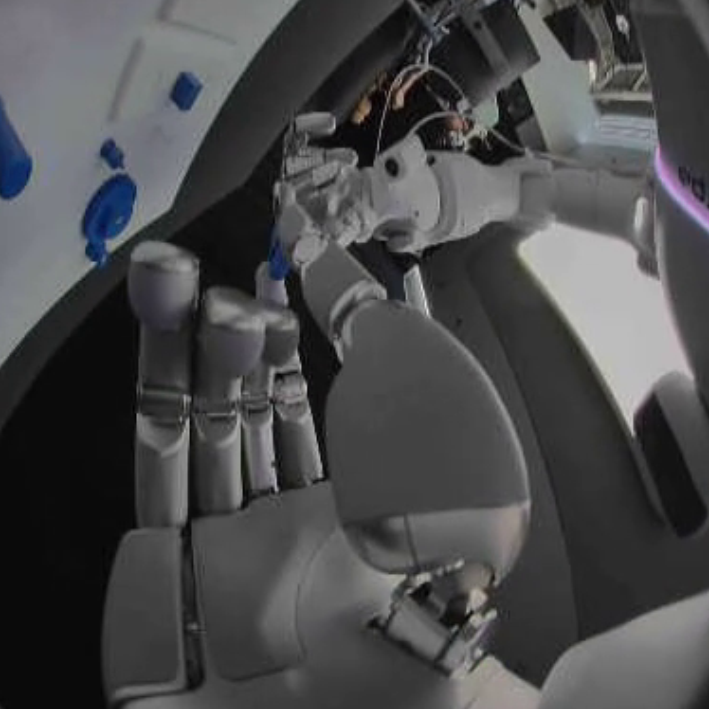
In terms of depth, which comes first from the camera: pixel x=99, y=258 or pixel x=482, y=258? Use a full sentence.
The nearer to the camera, of pixel x=99, y=258 and pixel x=482, y=258, is pixel x=99, y=258.
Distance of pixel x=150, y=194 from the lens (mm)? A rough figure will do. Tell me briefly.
The image puts pixel x=150, y=194 at a depth of 201 mm.
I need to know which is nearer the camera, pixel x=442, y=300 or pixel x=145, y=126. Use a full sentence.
Comparing pixel x=442, y=300 with pixel x=145, y=126, the nearer to the camera is pixel x=145, y=126.
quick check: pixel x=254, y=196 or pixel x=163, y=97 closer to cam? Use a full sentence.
Checking pixel x=254, y=196 against pixel x=163, y=97, the one with less depth is pixel x=163, y=97.
